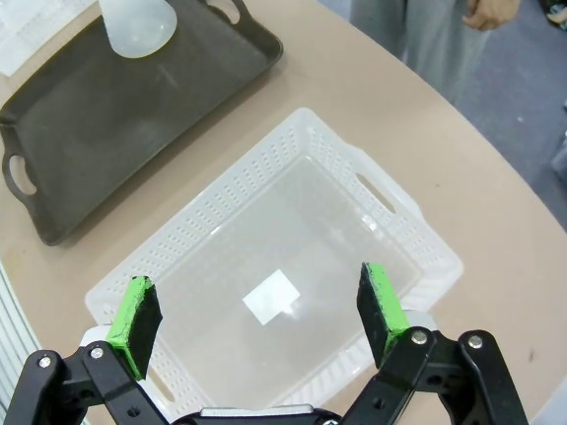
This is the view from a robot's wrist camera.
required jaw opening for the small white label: 5.1 cm.
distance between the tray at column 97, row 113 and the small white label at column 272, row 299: 34.4 cm.
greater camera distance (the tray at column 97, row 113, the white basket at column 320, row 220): The tray.
